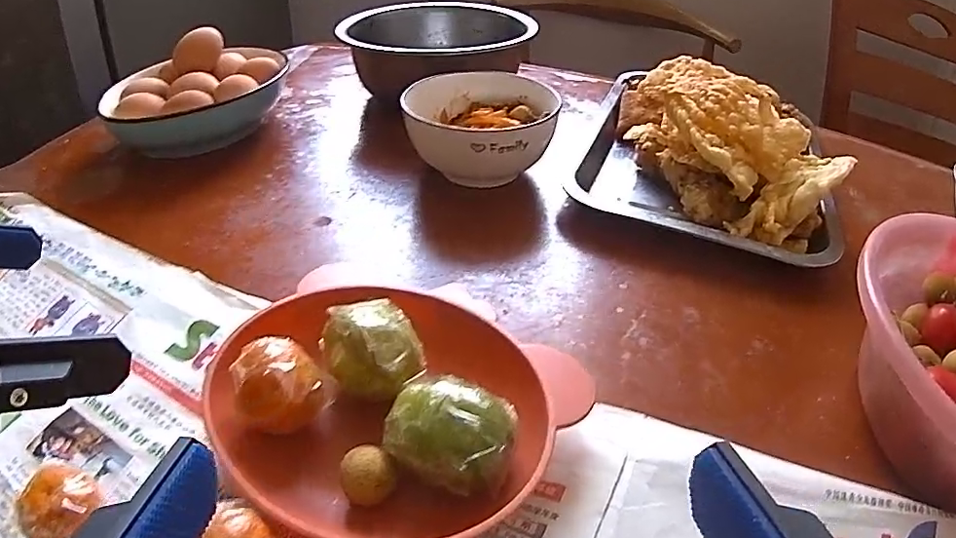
- Nearer to camera: the steel bowl @ <386, 64>, or the white food bowl @ <472, 157>?
- Between the steel bowl @ <386, 64> and the white food bowl @ <472, 157>, the one closer to the camera is the white food bowl.
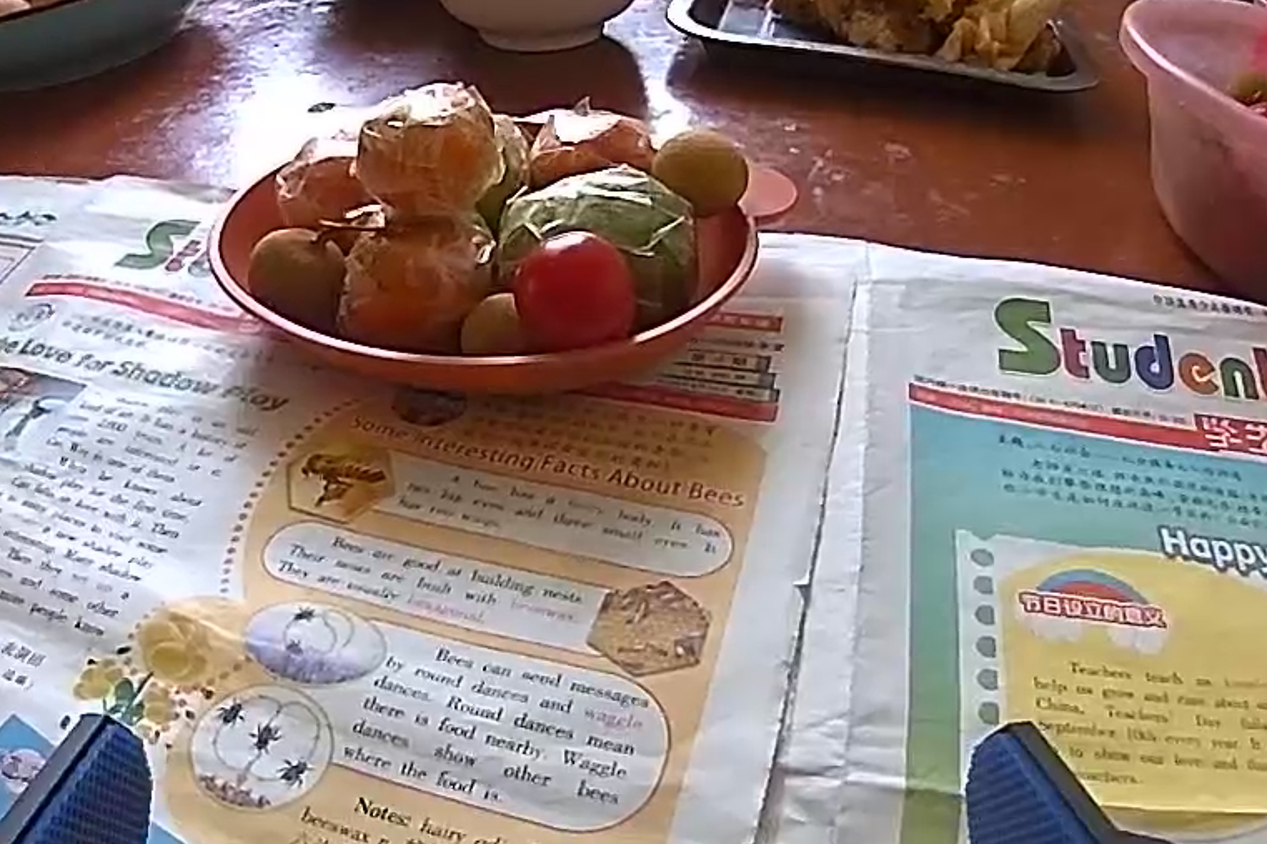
- Nearer to camera: the orange plate, or the red tomato @ <571, 287>?
- Between the orange plate and the red tomato @ <571, 287>, the one closer to the camera is the red tomato.
